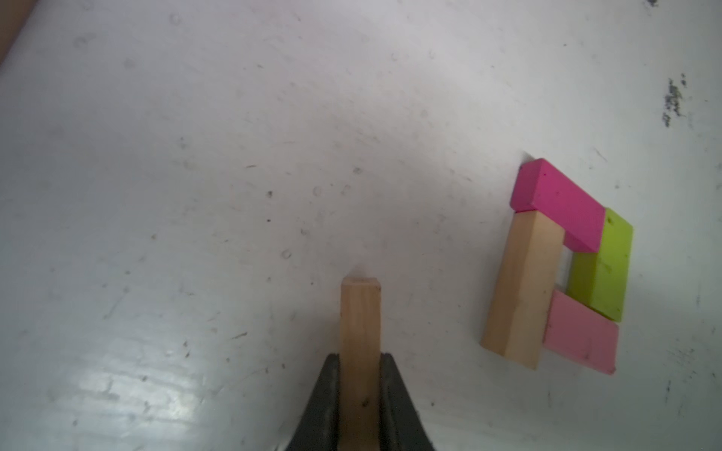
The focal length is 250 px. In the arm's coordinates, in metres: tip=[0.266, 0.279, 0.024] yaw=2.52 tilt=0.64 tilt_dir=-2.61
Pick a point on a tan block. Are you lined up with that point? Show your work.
Tan block: pixel (360, 312)
Where the gripper would land if lowered vertically: (360, 367)
Error right in the picture ≈ -0.003 m
Error up in the picture ≈ 0.021 m
Picture right, in the arm's axes = (cos(yaw), sin(yaw)) = (cos(2.52), sin(2.52)) = (-0.813, 0.582)
Picture up, in the arm's axes = (-sin(yaw), cos(yaw)) = (-0.582, -0.813)
Move = error right × picture right + error up × picture up = -0.003 × (-0.813, 0.582) + 0.021 × (-0.582, -0.813) = (-0.010, -0.019) m
Target = tip + move = (0.266, 0.279) + (-0.010, -0.019) = (0.256, 0.260) m
Distance to move = √((-0.010)² + (-0.019)²) = 0.021 m
Lined up (within 0.02 m)? 0.021 ≥ 0.02, so no
